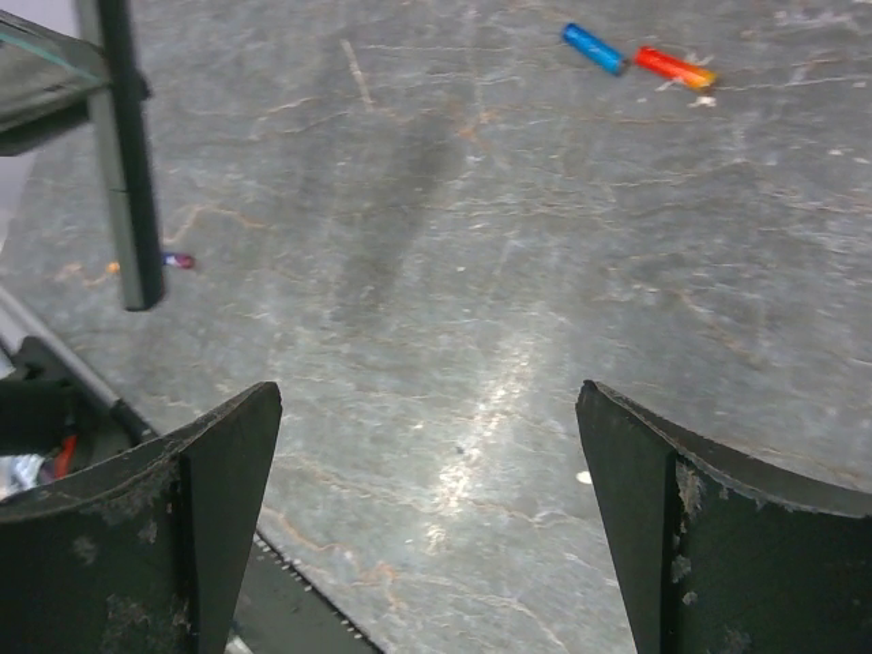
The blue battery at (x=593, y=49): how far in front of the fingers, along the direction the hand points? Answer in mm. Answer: Around 223mm.
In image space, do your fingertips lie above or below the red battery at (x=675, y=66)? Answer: Below.
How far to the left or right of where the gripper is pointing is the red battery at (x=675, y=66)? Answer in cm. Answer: Right 13.0cm.
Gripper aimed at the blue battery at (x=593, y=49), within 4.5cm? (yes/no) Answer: No.
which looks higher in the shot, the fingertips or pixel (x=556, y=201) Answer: Pixel (x=556, y=201).
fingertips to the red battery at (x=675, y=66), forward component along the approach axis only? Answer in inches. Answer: Around 7.7in.
